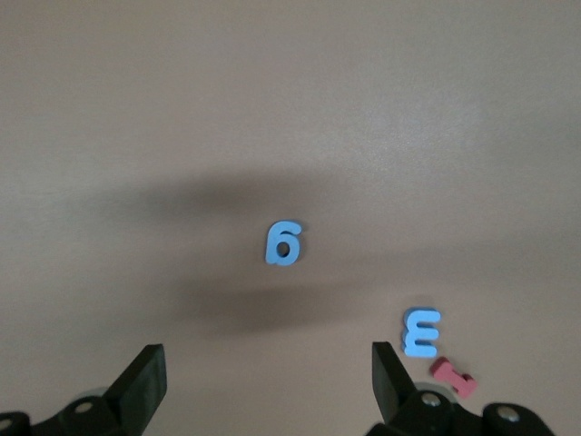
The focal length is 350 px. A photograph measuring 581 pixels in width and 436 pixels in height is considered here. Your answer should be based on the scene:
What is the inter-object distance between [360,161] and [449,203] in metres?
0.073

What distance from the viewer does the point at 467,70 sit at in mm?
244

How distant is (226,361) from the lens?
280mm

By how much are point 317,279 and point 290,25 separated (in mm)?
184

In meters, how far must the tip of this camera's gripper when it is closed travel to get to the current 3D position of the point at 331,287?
0.113

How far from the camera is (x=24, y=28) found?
252 mm

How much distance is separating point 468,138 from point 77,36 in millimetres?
291

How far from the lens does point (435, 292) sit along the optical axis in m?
0.267

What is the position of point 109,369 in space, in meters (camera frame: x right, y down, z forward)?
(-0.151, 0.123, 0.286)

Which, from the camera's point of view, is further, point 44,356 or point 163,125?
point 44,356

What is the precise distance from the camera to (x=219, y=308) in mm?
275

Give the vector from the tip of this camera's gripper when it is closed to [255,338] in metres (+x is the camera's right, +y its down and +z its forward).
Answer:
(-0.019, 0.034, 0.113)

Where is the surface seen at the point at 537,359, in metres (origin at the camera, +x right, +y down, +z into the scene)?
(0.191, 0.109, 0.271)

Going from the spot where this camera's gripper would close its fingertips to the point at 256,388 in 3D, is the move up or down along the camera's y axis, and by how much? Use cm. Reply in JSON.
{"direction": "down", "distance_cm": 7.7}

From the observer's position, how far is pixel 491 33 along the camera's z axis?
24.0 cm

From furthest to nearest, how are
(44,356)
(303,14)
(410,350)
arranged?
(44,356) → (410,350) → (303,14)

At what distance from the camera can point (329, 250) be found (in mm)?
265

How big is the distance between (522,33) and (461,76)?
0.048 meters

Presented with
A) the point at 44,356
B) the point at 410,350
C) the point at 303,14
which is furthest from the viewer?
the point at 44,356

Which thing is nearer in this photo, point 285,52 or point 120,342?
point 285,52

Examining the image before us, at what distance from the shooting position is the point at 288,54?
248 mm

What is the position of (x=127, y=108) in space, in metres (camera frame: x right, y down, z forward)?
(-0.122, -0.082, 0.257)

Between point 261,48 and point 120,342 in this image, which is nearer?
point 261,48

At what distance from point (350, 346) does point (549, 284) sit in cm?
15.7

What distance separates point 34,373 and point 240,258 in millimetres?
202

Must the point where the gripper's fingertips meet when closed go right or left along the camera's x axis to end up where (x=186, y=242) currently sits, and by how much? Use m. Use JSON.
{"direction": "left", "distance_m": 0.070}

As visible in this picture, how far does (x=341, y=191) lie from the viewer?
0.259 meters
